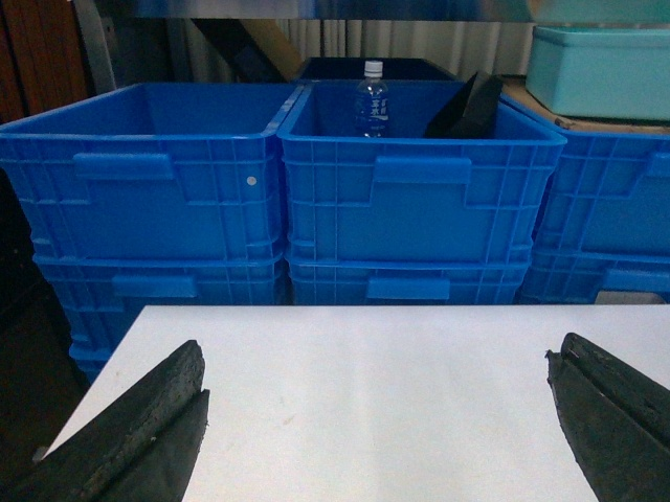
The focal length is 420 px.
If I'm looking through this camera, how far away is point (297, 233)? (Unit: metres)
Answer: 0.513 m
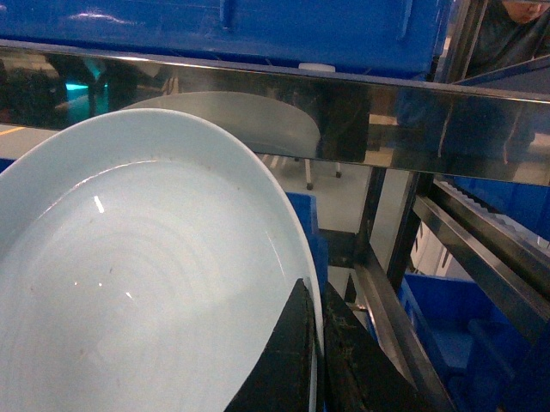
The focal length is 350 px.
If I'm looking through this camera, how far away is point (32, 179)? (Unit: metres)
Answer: 0.142 m
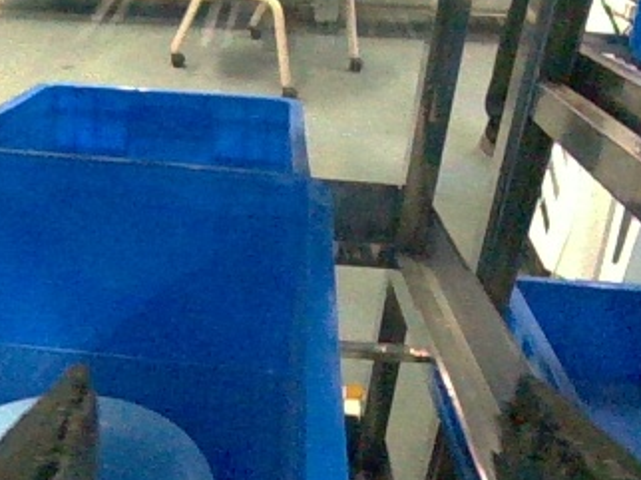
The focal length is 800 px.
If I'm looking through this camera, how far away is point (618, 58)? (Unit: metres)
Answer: 0.929 m
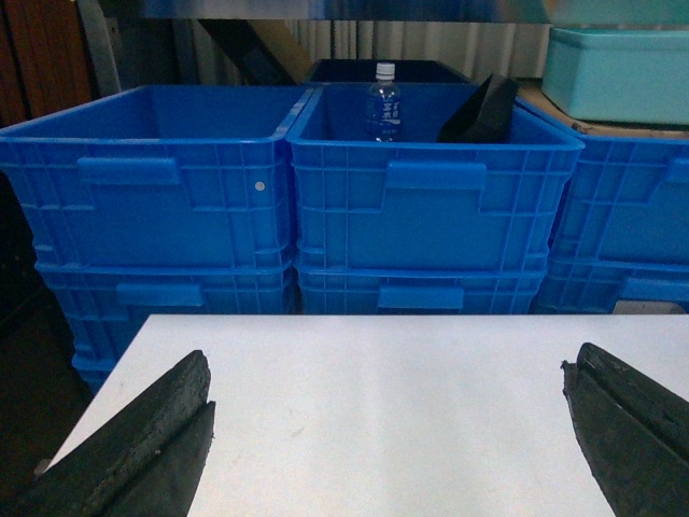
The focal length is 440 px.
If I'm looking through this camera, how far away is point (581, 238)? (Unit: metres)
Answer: 0.543 m
